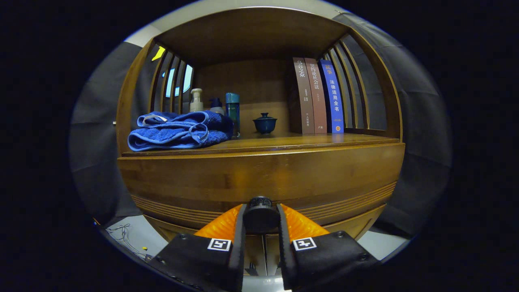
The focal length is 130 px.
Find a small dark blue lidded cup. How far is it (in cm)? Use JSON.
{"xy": [264, 123], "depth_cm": 37.4}
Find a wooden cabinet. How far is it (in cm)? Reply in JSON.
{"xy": [259, 178], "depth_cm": 13.7}
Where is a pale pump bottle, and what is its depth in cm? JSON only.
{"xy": [196, 101], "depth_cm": 34.7}
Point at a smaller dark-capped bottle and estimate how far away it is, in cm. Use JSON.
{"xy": [216, 105], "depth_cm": 37.0}
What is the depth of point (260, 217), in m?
0.108
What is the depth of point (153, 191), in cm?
14.0
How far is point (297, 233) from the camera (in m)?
0.078
